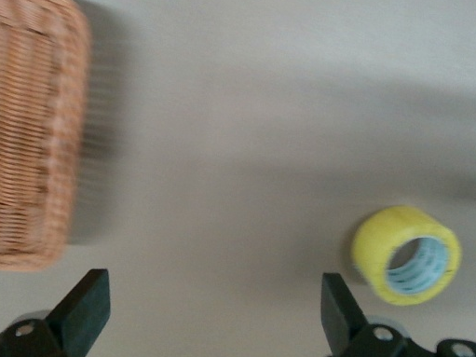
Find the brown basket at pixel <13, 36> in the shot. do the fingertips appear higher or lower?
In the shot, the fingertips appear lower than the brown basket at pixel <13, 36>.
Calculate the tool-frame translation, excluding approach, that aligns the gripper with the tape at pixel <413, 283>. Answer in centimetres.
The in-plane displacement from the gripper axis to the tape at pixel <413, 283> amounts to 22.3 cm to the right and 11.8 cm down.
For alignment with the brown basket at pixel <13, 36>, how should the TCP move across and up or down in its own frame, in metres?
The in-plane displacement from the gripper axis to the brown basket at pixel <13, 36> amounts to 0.190 m to the left and 0.153 m up.
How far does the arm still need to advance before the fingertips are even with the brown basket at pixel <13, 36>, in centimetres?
16.8 cm along the approach axis.
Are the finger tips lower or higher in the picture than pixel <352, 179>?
The finger tips are lower in the picture.
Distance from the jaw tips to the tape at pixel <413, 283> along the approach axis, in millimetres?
It's 264 mm.
